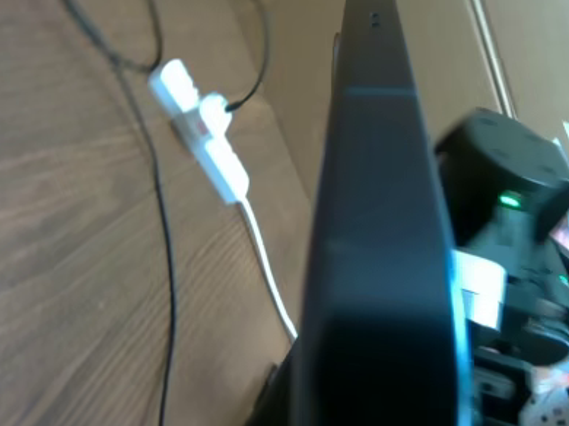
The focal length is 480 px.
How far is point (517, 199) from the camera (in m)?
0.230
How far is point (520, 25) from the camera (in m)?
0.853
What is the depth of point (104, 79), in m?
0.508
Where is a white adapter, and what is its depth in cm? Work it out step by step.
Position in the image: (199, 114)
Opposite edges: (166, 62), (249, 186)
Apparent size = √((249 - 166)² + (186 - 62)²) = 149 px
Real size ≈ 20.2 cm
Distance from the camera = focal length · real size / apparent size = 480 · 20.2 / 149 = 65.1 cm
